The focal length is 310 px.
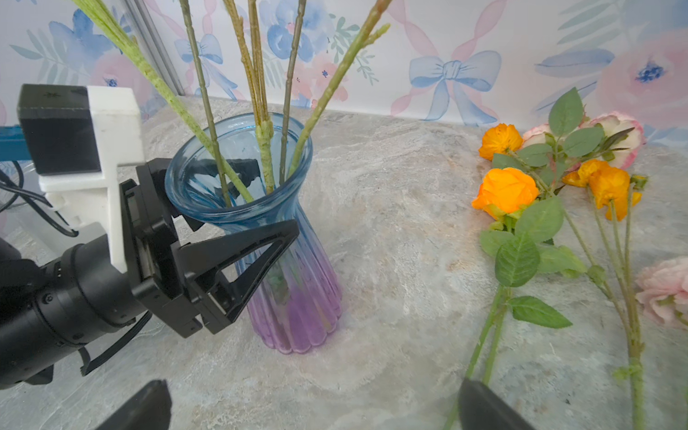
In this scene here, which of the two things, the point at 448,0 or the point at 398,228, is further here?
the point at 448,0

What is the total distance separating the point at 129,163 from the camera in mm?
154

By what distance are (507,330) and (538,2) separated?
416mm

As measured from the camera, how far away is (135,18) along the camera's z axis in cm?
67.5

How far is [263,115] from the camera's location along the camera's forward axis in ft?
0.689

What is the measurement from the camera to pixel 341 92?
0.650 meters

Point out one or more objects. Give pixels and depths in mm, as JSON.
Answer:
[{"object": "marble table", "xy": [398, 232], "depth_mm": 431}, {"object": "vase", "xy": [307, 289], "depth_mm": 285}]

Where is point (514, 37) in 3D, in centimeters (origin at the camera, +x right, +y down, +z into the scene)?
(25.0, -24.7, 49.2)

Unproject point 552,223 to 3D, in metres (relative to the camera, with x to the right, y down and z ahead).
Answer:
(0.227, 0.010, 0.365)

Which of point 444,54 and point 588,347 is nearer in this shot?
point 588,347

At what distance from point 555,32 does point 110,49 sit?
848 mm

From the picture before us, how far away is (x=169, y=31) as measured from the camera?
696 millimetres

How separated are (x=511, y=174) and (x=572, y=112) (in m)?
0.115

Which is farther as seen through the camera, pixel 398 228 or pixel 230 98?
pixel 230 98

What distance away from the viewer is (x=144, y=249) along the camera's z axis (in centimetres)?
17.4

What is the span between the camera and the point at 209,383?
318mm

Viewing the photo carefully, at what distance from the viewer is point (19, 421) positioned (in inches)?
11.86

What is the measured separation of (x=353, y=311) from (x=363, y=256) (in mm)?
74
